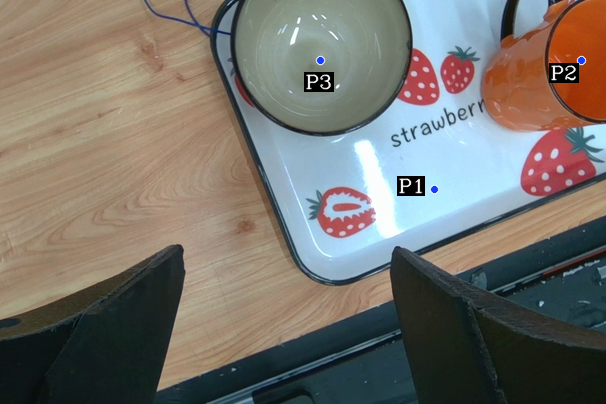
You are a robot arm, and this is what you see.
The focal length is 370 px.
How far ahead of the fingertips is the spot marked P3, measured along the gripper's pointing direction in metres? Looks like 0.221m.
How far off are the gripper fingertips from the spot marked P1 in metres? I'd put it at 0.242m.
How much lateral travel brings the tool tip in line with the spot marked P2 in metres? Close to 0.242m right.
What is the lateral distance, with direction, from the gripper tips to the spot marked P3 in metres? 0.025m right to line up with the spot marked P3.
